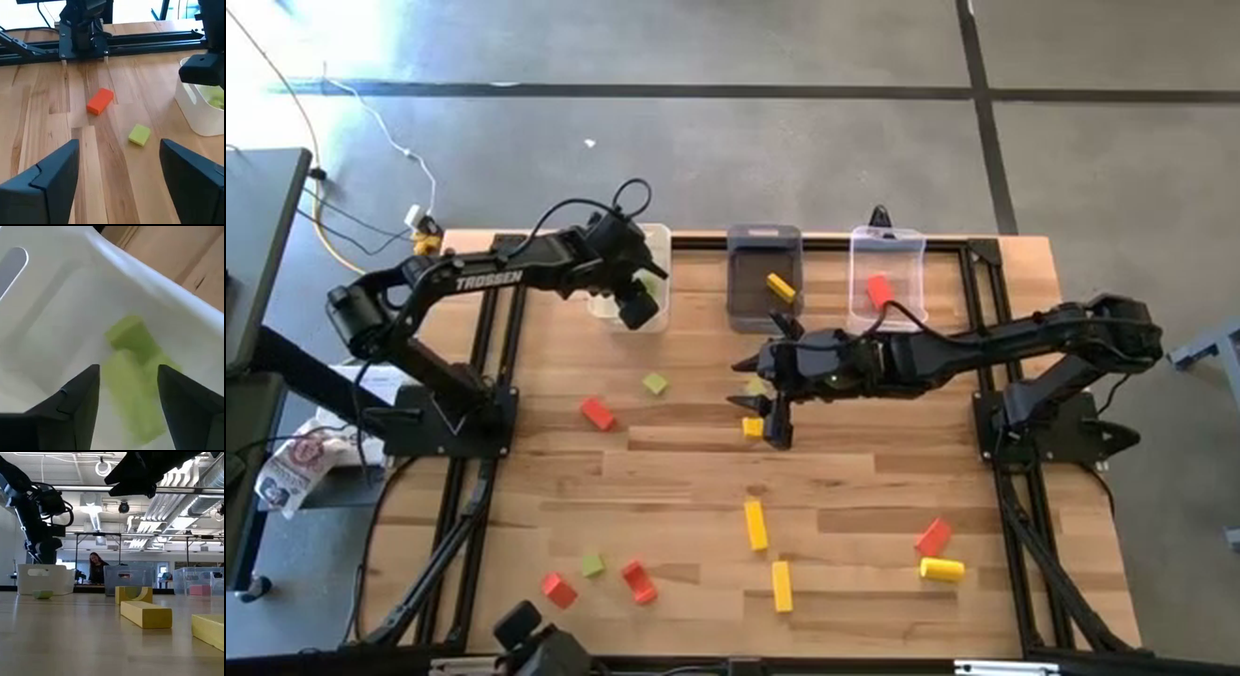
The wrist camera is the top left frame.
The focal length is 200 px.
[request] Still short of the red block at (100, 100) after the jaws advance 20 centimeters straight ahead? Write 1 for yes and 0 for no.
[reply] 1
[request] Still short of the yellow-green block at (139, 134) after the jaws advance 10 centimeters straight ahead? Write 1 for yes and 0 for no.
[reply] 1
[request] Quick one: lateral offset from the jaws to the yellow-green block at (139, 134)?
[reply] About 5 centimeters to the right, I think.
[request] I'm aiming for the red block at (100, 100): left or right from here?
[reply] From what I can see, left.
